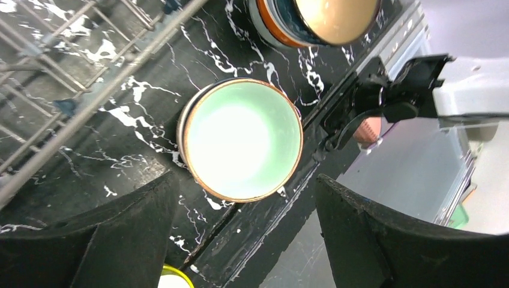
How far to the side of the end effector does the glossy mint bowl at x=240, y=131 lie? left 0.7 centimetres
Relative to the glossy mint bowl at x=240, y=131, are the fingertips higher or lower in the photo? lower
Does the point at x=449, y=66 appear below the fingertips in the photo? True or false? false
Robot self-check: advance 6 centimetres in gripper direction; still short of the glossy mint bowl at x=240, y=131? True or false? true
